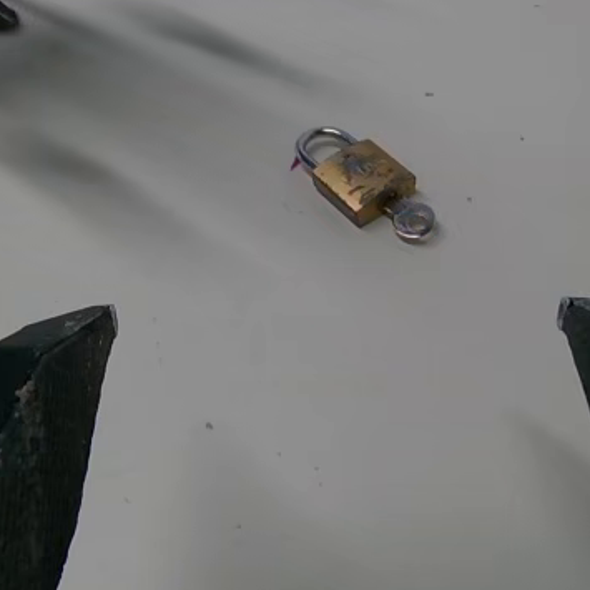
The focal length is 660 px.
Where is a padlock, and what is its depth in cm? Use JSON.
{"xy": [359, 180], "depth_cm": 18.7}
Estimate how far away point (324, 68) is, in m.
0.231
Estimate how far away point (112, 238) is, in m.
0.195
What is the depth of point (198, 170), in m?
0.209
